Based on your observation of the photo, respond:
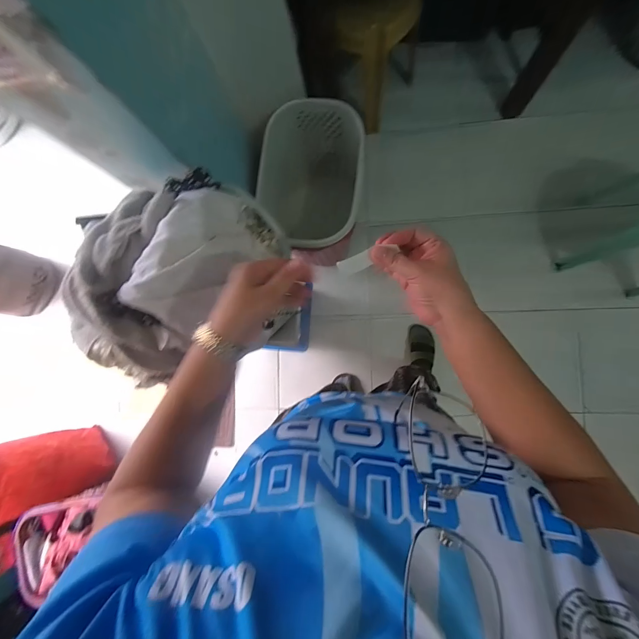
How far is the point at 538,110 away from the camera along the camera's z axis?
1.140 meters

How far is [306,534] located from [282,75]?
1051mm

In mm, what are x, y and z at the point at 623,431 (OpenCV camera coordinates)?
(1127, 416, 1157)

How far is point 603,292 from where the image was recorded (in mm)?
1134

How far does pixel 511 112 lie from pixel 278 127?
933mm

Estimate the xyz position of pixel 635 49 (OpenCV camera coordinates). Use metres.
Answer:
(1.105, -0.942, 1.091)

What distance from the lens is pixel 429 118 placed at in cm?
139.8

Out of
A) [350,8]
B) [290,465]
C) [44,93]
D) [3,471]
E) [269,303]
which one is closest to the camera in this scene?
[290,465]

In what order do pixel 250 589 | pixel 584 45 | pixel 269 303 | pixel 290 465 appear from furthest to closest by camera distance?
pixel 584 45
pixel 269 303
pixel 290 465
pixel 250 589

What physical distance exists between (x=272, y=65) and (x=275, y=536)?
40.59 inches

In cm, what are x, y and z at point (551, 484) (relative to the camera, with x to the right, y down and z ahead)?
(21.3, 15.2, 28.7)

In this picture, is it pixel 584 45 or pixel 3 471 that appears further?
pixel 3 471

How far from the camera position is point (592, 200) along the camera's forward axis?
1.090 meters

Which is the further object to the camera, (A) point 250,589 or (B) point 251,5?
(B) point 251,5

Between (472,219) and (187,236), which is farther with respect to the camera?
(472,219)

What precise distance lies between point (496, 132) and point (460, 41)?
401 mm

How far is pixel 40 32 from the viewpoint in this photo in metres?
0.367

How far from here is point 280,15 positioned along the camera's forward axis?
29.57 inches

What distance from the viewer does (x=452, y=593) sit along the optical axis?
16.8 cm

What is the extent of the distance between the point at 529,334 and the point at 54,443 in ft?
6.534

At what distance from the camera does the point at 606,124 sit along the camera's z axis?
3.308ft

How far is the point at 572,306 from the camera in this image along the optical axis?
119.9cm

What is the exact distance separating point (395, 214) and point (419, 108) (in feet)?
1.505
